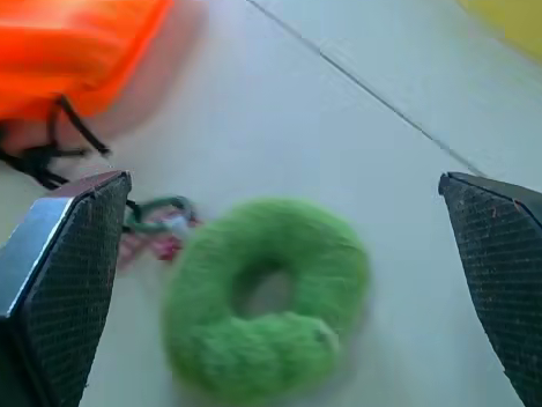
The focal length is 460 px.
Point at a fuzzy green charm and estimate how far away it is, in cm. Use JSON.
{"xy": [244, 361], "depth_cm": 11.0}
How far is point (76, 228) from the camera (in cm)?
7.3
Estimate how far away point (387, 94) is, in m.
0.227
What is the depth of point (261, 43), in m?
0.237
